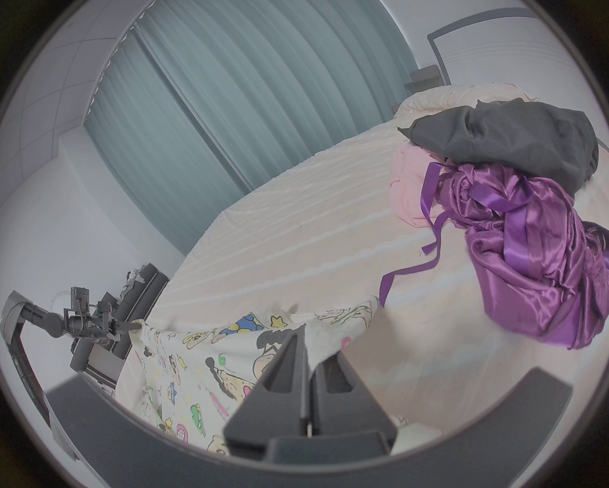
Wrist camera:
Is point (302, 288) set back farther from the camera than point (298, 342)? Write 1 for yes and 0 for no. 1
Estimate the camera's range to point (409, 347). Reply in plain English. The camera is 0.115 m from point (409, 347).
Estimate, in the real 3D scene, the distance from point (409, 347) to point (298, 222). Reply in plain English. Around 0.333 m.
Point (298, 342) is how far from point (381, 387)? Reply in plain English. Roughly 0.106 m.
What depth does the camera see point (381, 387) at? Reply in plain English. It's about 0.104 m away.
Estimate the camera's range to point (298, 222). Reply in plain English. Looks like 0.396 m.
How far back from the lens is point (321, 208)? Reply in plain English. Point (321, 208) sits about 0.385 m away.
